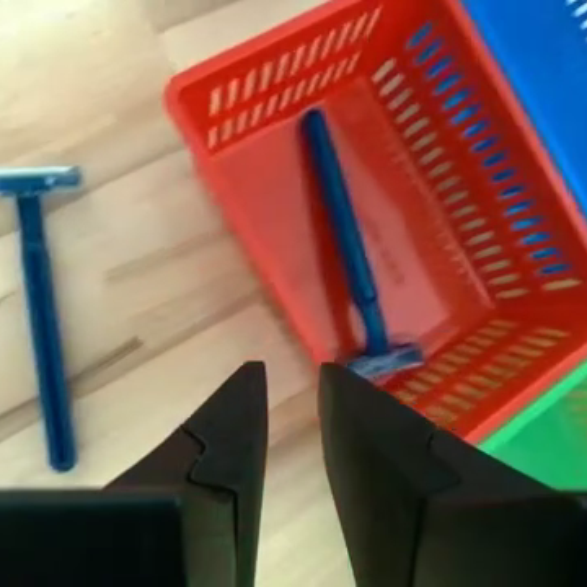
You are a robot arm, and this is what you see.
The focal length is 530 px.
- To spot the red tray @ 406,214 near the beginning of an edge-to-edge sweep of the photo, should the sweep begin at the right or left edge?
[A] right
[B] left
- A
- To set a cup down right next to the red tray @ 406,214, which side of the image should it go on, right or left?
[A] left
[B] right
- B
